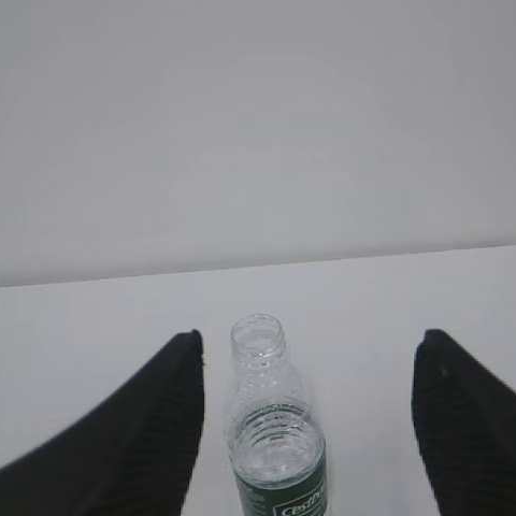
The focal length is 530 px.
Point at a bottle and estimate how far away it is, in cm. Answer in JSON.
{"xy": [271, 430], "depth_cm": 30.4}
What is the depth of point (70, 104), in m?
0.516
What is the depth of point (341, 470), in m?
0.391
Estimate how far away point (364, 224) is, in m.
0.607
